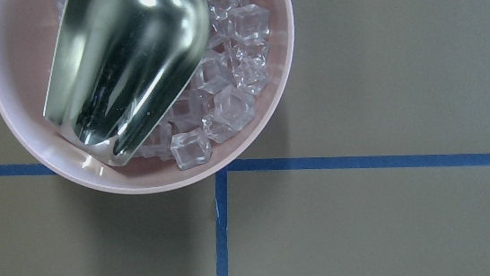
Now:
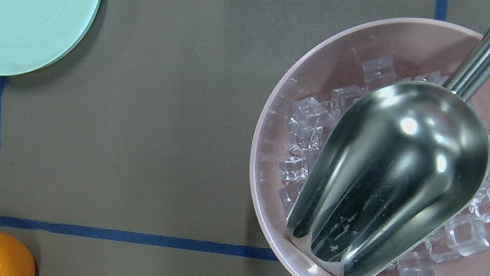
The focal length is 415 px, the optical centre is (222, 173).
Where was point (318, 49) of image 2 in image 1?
out of view
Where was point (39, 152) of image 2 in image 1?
out of view
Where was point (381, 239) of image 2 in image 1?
[138, 117]
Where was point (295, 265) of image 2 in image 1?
[50, 153]
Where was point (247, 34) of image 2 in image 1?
out of view
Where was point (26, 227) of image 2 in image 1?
out of view
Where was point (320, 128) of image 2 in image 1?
hidden
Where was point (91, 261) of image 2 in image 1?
out of view
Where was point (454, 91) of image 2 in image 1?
out of view
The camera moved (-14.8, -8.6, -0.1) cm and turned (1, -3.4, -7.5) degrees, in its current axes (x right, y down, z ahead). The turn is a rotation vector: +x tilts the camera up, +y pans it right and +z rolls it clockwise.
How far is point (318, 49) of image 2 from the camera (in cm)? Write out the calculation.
Match in image 1: out of view, so can't triangulate
Depth ≈ 28.2 cm
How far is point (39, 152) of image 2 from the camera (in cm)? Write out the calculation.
Match in image 1: out of view, so can't triangulate
Depth ≈ 40.7 cm
